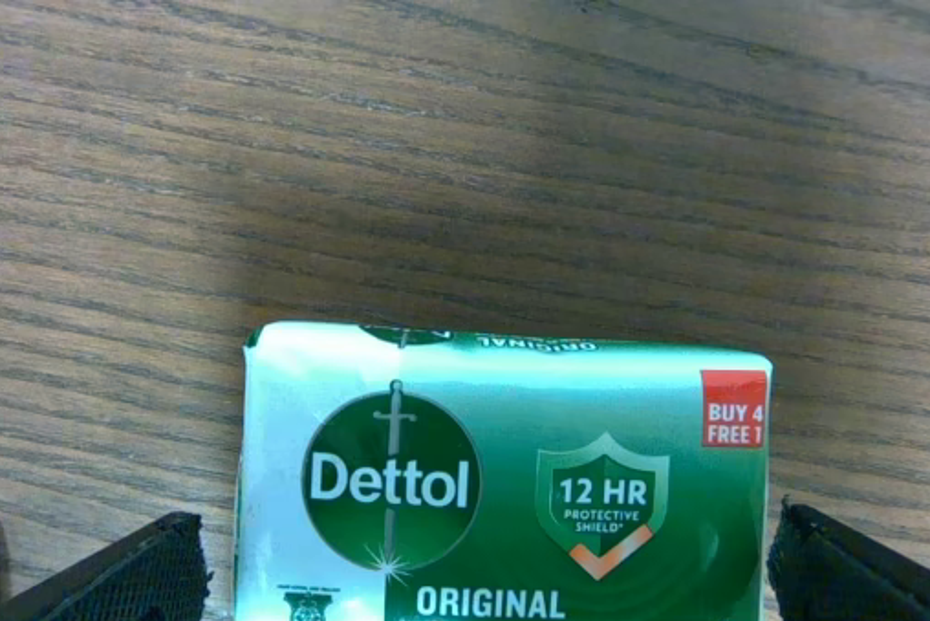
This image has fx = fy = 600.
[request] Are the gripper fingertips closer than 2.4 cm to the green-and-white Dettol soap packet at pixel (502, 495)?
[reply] yes
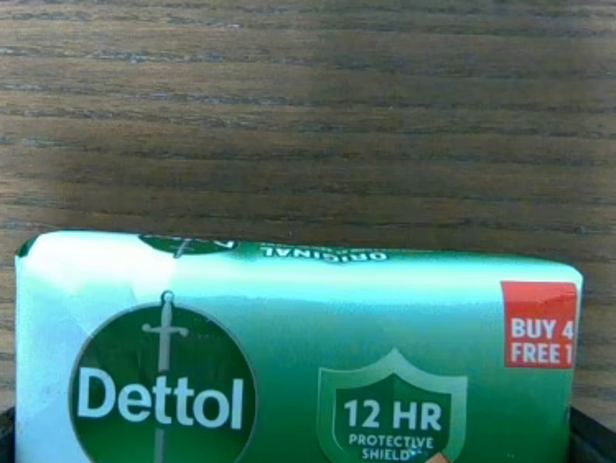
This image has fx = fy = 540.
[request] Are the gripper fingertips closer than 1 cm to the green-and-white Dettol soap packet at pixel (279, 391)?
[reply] no
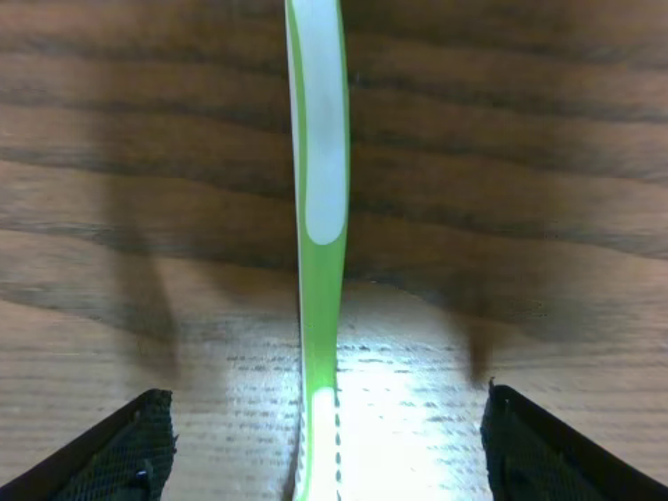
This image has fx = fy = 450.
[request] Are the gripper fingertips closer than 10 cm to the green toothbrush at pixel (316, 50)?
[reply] yes
